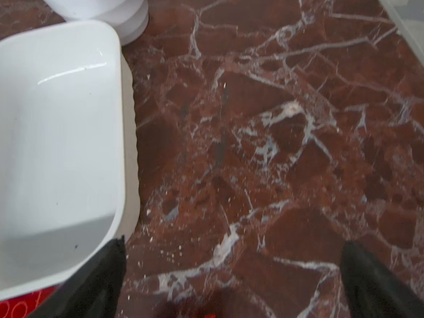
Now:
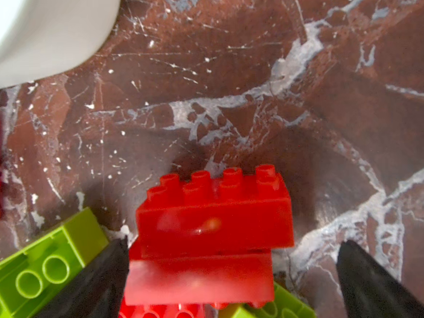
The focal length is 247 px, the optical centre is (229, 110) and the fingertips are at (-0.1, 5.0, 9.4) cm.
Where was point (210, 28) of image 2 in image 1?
[182, 229]
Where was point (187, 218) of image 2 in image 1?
out of view
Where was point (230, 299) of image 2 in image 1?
out of view
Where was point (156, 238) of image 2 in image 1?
out of view
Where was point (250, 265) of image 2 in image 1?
out of view
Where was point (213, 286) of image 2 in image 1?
out of view
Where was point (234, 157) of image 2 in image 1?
[193, 310]
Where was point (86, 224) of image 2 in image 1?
out of view
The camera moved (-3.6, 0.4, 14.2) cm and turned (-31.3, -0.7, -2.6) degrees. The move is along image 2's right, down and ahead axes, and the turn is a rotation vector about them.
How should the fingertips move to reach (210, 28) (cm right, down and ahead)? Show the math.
In image 1: (182, 229)
Lens distortion: small, but non-square pixels can throw off triangulation
Depth ≈ 12.5 cm
Right of the camera ≈ -1.0 cm
Down from the camera ≈ -3.9 cm
From the fingertips = (right, down, depth) - fingertips = (-1.0, -3.9, 12.5) - (-0.1, 5.0, 9.4) = (-0.9, -8.9, 3.1) cm
Between the fingers? no
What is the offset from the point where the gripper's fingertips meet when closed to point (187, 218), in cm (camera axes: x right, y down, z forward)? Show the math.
In image 1: out of view, so can't triangulate
Depth ≈ 10.0 cm
Right of the camera ≈ -1.7 cm
Down from the camera ≈ 4.1 cm
From the fingertips = (right, down, depth) - fingertips = (-1.7, 4.1, 10.0) - (-0.1, 5.0, 9.4) = (-1.6, -0.9, 0.6) cm
Between the fingers? maybe
